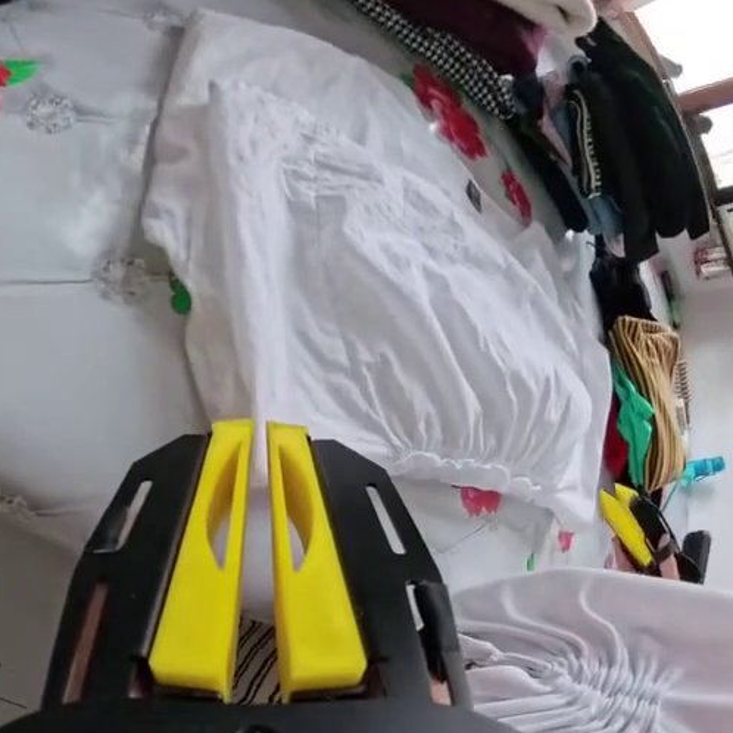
the spot at (x=172, y=353) depth estimate: 0.210 m
the spot at (x=134, y=620) camera range: 0.053 m
distant one of the spot at (x=334, y=693), the spot at (x=426, y=130): the spot at (x=426, y=130)
depth of the spot at (x=49, y=262): 0.170 m
range the spot at (x=134, y=620) to the spot at (x=49, y=262): 0.197 m
the spot at (x=421, y=143) z distance from camera: 0.440 m
the spot at (x=504, y=330) depth value: 0.346 m
